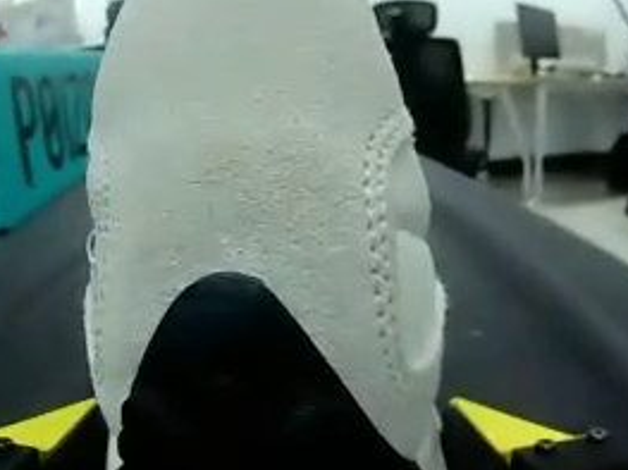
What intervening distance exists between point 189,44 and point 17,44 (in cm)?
306.9

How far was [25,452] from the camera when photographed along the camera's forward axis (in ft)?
0.236

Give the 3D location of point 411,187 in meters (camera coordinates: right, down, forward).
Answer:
(0.019, -0.009, 0.095)

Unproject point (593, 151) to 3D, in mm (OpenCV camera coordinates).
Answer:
(2256, -655, 3580)

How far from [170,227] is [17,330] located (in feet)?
0.565

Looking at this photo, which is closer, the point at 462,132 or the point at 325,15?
the point at 325,15

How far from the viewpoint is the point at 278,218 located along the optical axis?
0.084 m

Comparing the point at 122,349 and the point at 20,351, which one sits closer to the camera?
the point at 122,349

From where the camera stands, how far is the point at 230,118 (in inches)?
3.31

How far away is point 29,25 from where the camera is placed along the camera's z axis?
2376mm

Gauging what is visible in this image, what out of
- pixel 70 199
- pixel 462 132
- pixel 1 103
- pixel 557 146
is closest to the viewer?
pixel 1 103

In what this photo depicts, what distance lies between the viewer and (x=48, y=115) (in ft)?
1.498

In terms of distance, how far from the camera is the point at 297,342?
0.082 metres

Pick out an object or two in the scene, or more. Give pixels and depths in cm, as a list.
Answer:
- shoe [256, 165]: 8.4 cm

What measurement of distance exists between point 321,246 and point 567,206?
303.2 centimetres

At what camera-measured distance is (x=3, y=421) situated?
0.465ft

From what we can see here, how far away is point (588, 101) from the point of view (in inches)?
135.18

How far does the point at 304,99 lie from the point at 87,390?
138 mm
